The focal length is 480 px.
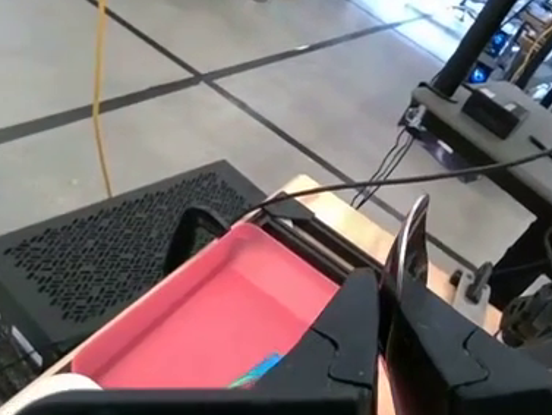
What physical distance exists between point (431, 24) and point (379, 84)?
1.94 m

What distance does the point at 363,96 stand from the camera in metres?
3.46

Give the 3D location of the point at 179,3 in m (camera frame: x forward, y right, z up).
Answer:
(3.402, -0.670, 1.433)

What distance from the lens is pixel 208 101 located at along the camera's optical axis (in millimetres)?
2582

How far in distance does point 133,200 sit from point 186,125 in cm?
140.0

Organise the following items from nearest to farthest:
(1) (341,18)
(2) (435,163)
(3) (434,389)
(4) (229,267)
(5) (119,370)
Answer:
(3) (434,389)
(5) (119,370)
(4) (229,267)
(2) (435,163)
(1) (341,18)

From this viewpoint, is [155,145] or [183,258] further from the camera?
[155,145]

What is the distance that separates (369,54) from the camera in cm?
427.8

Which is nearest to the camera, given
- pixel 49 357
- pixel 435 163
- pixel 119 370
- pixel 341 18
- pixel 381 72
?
pixel 119 370

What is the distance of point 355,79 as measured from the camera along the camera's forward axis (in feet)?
11.98

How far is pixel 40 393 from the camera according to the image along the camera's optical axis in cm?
32.5

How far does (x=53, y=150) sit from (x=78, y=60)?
726 millimetres

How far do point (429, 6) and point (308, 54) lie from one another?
2.24 metres

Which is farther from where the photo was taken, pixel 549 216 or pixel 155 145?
pixel 155 145

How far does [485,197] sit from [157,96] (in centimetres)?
211.4

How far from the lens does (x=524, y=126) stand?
100.1cm

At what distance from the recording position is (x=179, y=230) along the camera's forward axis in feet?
1.98

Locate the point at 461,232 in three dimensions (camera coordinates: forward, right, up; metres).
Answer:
(2.564, 1.044, -0.140)

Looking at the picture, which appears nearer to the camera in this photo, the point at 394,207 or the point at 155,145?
the point at 155,145

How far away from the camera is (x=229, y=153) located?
2.30 metres

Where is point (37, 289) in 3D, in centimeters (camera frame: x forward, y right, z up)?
(78.2, -36.9, -12.8)

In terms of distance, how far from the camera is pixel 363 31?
4.65 metres

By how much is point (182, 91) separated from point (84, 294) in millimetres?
1911
